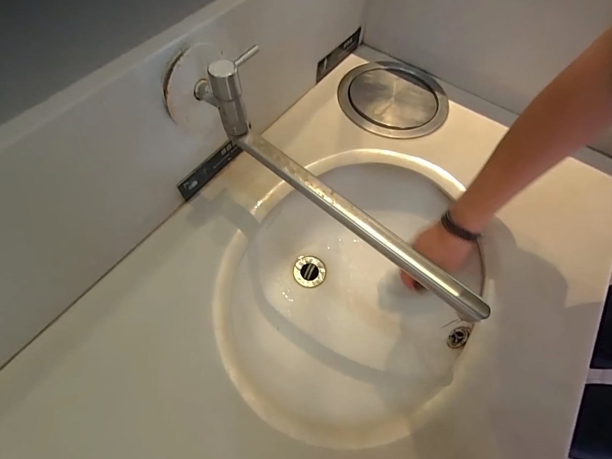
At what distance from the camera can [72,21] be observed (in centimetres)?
43.7

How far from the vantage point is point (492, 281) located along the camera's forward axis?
1.365 ft

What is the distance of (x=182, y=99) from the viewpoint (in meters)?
0.331

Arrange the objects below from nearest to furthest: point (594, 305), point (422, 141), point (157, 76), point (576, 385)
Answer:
point (157, 76) → point (576, 385) → point (594, 305) → point (422, 141)

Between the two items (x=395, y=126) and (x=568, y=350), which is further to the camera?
(x=395, y=126)

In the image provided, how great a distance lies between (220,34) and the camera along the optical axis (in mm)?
351

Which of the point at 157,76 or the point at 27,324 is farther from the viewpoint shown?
the point at 27,324

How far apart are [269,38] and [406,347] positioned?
1.576 ft

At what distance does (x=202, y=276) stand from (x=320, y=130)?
0.981ft

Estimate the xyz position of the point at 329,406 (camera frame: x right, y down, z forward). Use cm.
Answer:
(2.9, 21.4, 37.2)

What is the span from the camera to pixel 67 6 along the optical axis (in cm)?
41.9

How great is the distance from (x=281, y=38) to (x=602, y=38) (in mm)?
358

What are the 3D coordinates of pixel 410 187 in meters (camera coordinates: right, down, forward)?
(0.170, -0.069, 0.502)

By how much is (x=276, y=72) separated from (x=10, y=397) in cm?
52.0

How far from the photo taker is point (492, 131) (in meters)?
0.541

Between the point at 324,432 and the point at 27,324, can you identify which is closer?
the point at 324,432

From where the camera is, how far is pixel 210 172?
45.1cm

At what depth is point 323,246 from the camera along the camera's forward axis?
577 mm

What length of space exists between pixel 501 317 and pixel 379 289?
0.190 m

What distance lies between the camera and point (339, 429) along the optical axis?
339mm

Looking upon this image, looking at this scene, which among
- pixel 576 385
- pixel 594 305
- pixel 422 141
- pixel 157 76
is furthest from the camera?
pixel 422 141

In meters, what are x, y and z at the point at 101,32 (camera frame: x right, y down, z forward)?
(-0.303, -0.292, 0.464)

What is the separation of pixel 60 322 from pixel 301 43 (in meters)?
0.498
